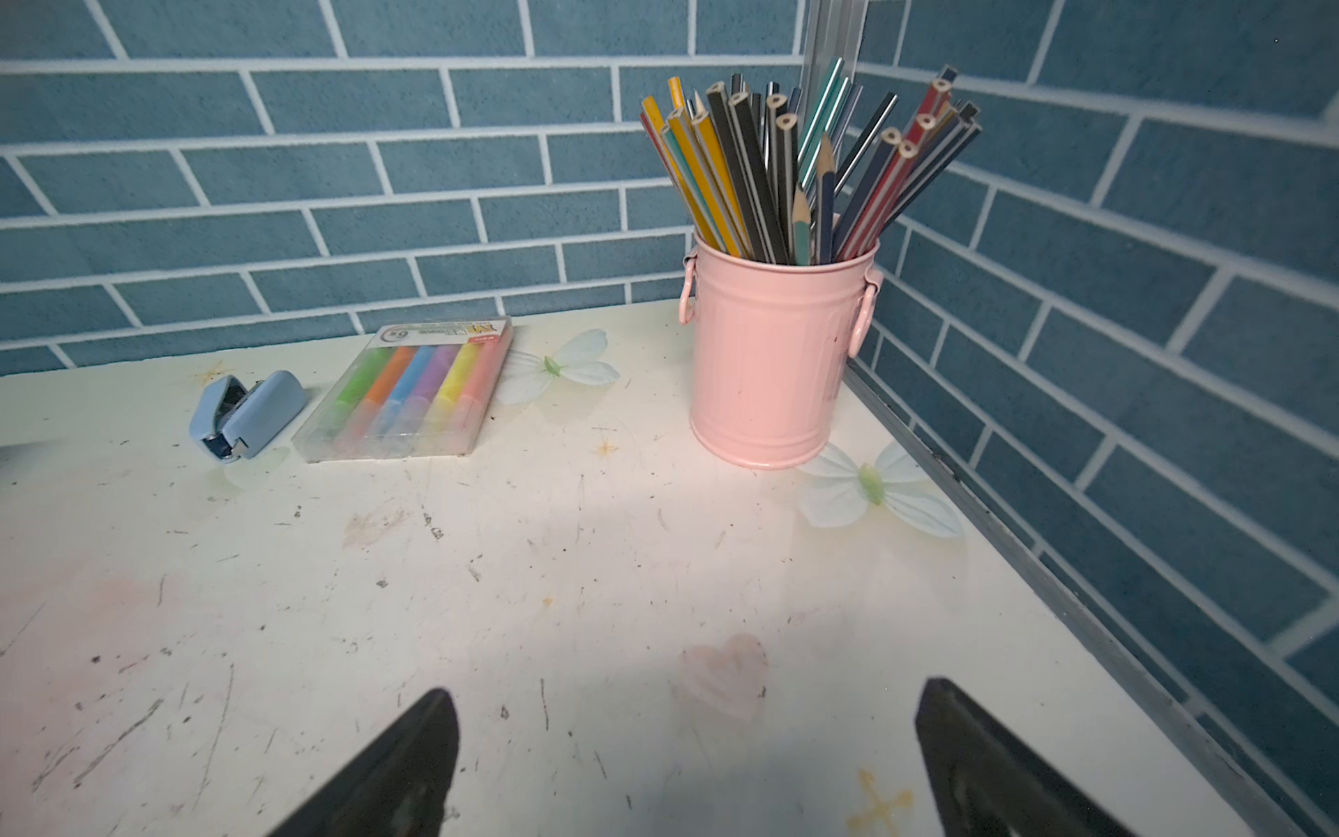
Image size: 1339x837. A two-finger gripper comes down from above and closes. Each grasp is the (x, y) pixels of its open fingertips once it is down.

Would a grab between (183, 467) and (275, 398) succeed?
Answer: Yes

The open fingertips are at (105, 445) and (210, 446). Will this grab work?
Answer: No

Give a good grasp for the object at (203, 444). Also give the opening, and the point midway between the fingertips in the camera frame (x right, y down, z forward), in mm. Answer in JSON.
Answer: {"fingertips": [[180, 429], [298, 432]], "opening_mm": 76, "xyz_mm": [-282, -4, 300]}

